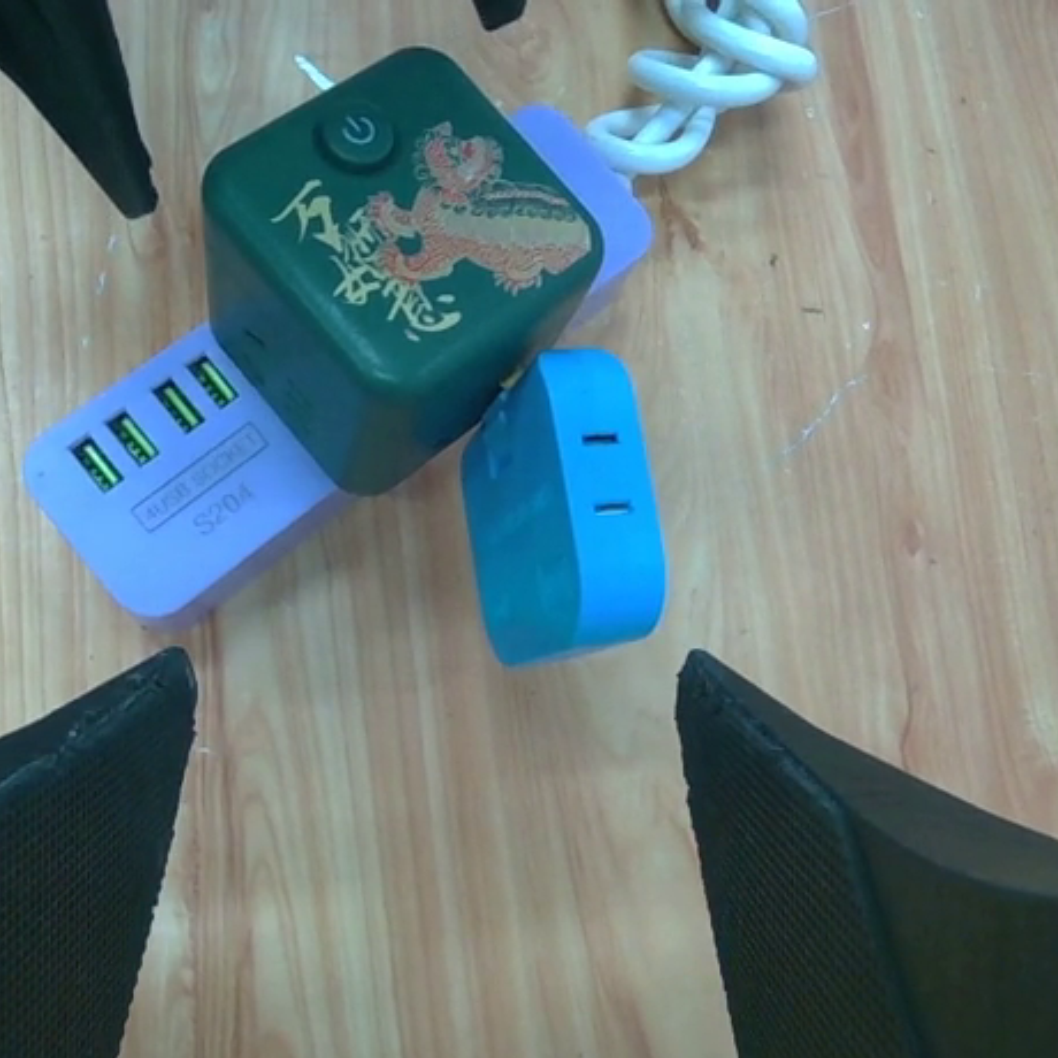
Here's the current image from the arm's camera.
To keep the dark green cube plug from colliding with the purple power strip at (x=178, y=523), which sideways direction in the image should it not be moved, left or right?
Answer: left
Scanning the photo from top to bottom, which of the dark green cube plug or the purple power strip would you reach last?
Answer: the purple power strip
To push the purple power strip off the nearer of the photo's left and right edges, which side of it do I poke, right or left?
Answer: right
